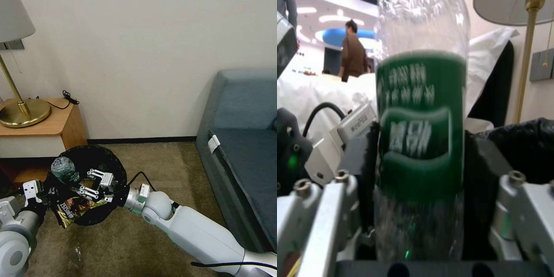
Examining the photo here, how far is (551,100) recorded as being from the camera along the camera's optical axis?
0.76m

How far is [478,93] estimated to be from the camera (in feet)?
2.88

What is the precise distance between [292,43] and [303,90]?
464mm

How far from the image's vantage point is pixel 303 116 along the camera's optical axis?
0.56m

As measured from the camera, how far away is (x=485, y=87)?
3.103ft

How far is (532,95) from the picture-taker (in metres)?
0.83

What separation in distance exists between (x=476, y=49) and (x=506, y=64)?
0.15m

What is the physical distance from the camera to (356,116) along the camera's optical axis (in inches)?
7.34

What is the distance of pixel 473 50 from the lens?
948mm

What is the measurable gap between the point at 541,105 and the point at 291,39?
2.895 feet

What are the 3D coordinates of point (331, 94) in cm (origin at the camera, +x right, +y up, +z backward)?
(-28.3, 11.1, -61.0)

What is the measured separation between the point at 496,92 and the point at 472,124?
18.7 centimetres

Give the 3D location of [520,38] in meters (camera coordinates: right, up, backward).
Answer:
(0.482, 0.348, -0.909)

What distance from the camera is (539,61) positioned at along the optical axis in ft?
2.66

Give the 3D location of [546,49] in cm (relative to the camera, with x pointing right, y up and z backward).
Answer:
(52.2, 26.7, -79.2)

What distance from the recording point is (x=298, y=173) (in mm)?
171
